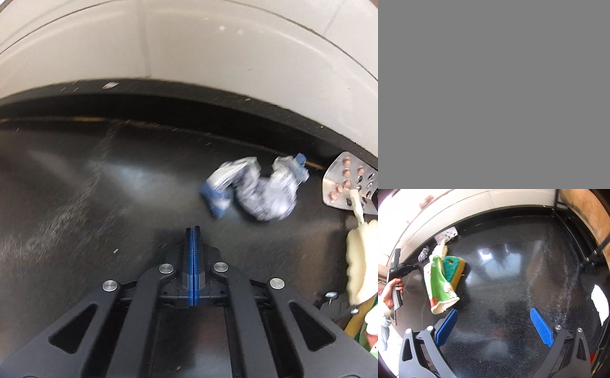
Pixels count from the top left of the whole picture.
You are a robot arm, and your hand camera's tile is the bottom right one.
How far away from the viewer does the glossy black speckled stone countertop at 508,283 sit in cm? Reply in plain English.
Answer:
It's roughly 19cm from the lens.
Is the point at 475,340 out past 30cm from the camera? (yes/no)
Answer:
no
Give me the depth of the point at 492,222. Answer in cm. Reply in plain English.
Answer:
Approximately 25cm.
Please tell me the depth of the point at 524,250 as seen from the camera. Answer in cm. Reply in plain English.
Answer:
Roughly 20cm from the viewpoint.
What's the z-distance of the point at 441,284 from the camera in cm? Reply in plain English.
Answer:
Around 17cm.
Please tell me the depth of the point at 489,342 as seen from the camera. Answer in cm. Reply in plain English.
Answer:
Maybe 16cm.
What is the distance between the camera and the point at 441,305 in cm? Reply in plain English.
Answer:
Somewhere near 17cm.
